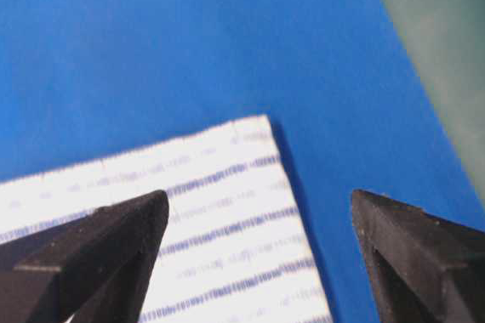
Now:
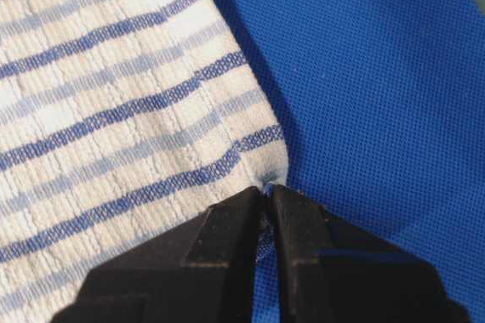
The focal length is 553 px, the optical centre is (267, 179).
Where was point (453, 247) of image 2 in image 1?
out of view
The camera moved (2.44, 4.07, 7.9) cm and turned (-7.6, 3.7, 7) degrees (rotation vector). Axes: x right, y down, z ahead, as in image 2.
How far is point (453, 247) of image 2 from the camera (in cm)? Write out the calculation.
In image 1: out of view, so can't triangulate
Depth: about 17.9 cm
